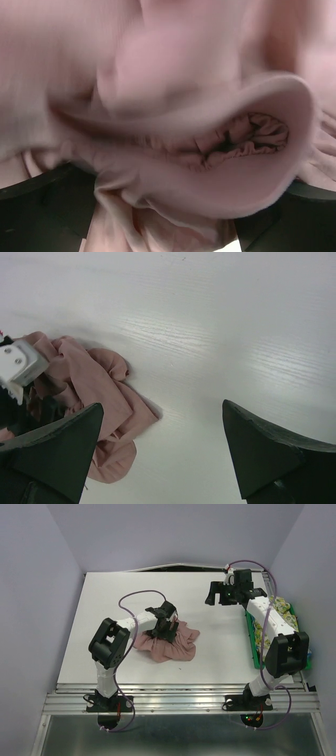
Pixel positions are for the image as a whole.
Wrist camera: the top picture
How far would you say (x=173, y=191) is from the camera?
3.66 inches

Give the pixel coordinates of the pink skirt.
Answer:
(174,104)

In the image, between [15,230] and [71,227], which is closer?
[15,230]

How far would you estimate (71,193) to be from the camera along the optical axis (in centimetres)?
10.0

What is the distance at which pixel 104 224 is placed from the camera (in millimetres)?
114

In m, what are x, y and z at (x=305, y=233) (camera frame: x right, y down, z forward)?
(0.041, 0.031, 0.060)

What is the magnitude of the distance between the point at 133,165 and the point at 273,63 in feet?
0.264

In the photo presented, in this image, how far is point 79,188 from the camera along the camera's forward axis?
10.9 cm

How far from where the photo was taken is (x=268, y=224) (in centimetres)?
8.0

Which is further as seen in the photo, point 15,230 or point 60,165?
point 60,165

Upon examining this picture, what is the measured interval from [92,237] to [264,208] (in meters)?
0.092

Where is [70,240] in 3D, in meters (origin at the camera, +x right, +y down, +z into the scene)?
(-0.047, 0.055, 0.101)

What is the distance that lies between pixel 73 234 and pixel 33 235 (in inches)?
1.29

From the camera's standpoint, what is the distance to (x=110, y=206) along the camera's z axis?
10.1cm

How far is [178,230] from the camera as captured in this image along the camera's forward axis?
0.341ft

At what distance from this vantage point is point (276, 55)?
3.78 inches

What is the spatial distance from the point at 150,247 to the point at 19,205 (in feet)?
0.209

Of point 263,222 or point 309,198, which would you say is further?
point 263,222
